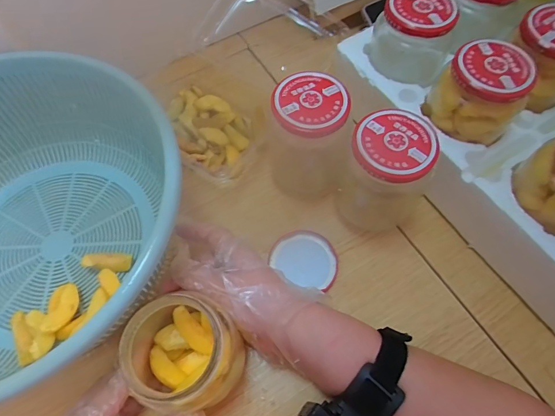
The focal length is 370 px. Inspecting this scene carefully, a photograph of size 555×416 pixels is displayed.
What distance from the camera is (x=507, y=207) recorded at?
0.335 metres

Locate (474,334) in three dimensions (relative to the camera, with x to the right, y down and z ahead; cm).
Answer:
(19.0, 12.2, 35.6)

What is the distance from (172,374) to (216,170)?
0.223 m

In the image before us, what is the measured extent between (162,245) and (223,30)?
34.9 cm

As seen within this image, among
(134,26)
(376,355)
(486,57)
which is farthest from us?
(134,26)

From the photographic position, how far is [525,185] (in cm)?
33.1

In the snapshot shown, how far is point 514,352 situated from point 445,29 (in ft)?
1.042

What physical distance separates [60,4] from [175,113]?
16.3 cm

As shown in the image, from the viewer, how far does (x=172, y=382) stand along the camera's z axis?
30.6 centimetres

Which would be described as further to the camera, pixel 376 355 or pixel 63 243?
pixel 63 243

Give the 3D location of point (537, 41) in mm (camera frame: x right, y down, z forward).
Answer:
(259, -166, 368)

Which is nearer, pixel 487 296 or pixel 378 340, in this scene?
pixel 378 340

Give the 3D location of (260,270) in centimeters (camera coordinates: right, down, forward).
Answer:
(-1.4, 5.2, 31.0)

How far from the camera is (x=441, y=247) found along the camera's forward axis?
401 mm

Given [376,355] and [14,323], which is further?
[14,323]

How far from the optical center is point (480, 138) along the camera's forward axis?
1.249ft

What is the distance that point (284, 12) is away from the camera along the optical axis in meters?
0.513

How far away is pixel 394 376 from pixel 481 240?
0.598 feet

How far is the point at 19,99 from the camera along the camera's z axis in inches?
15.56

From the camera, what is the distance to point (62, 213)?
41.7 cm

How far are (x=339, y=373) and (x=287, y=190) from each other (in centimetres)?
20.7

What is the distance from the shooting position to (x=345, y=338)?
295 millimetres

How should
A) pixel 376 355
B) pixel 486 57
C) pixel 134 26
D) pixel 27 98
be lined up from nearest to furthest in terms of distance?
pixel 376 355, pixel 486 57, pixel 27 98, pixel 134 26
